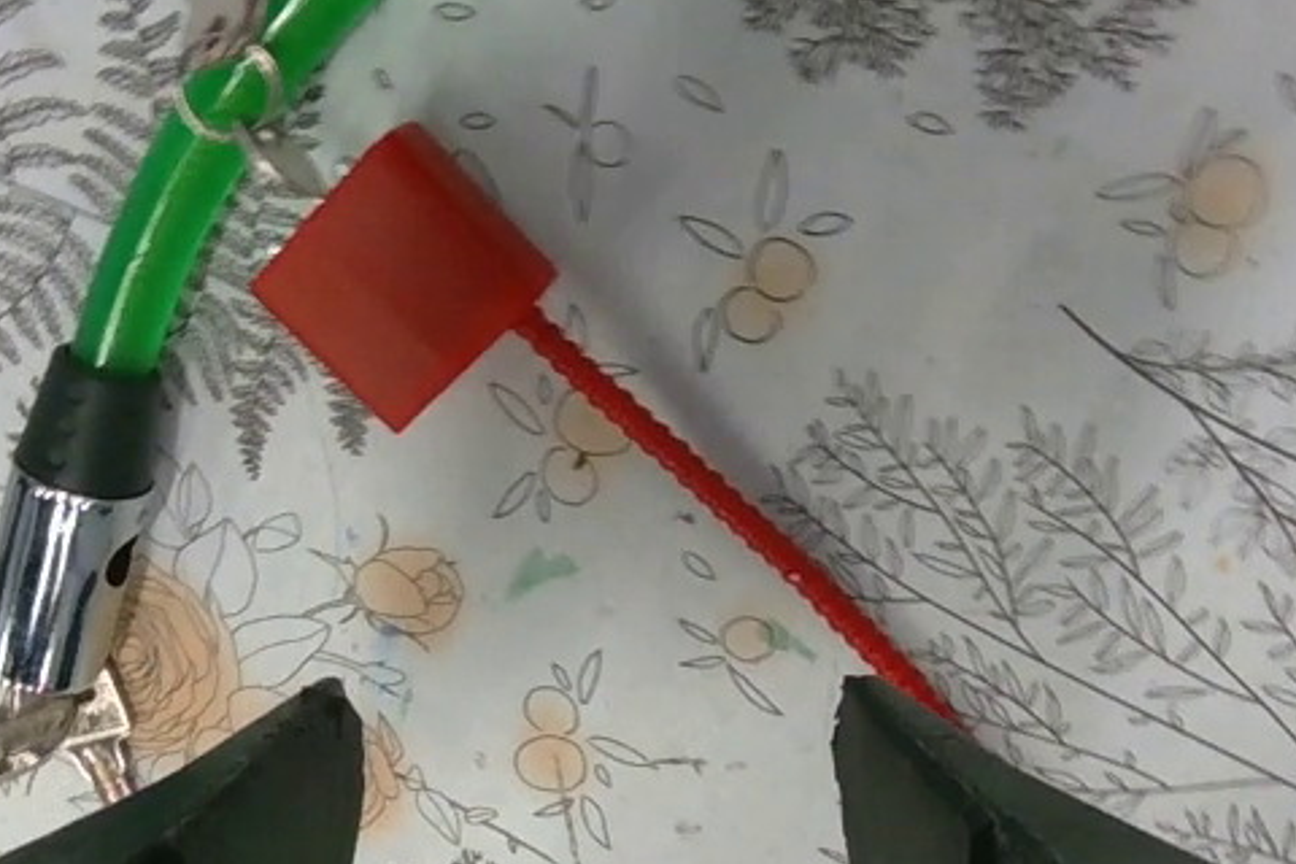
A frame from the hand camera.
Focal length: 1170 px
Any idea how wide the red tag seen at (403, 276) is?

1.3 in.

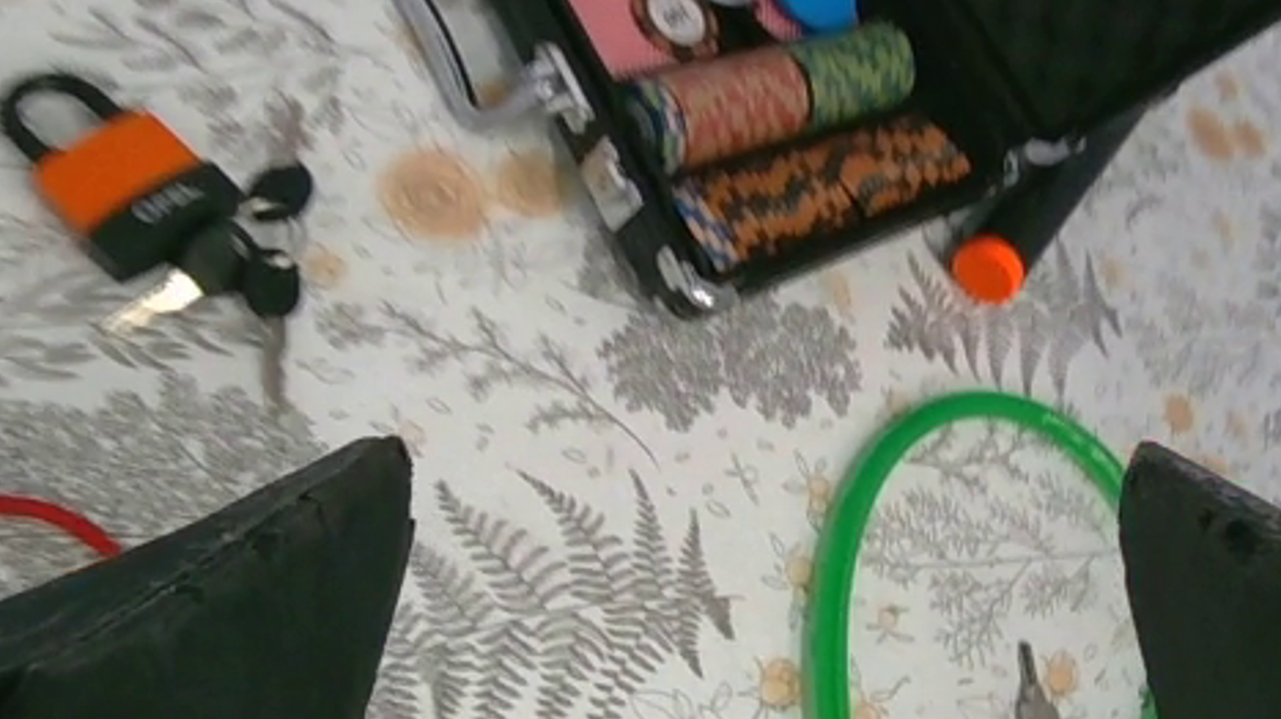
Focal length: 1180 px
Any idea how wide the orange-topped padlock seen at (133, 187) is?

1.6 in.

